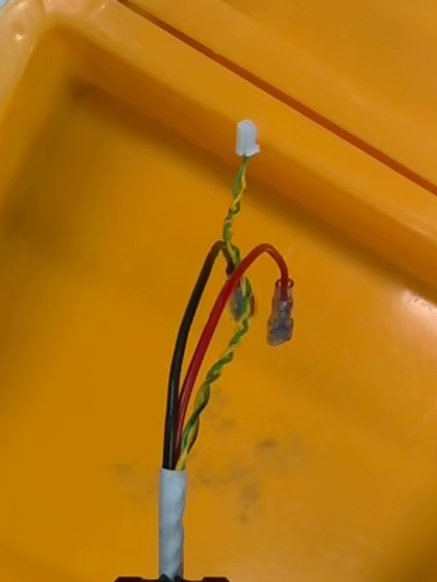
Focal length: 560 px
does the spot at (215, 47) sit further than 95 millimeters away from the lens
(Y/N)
Y

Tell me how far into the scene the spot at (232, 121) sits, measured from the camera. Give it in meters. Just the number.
0.20

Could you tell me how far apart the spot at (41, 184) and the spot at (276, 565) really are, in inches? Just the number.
9

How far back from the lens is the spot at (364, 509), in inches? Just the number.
11

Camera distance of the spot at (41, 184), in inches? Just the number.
10

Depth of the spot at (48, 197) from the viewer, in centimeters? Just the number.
25

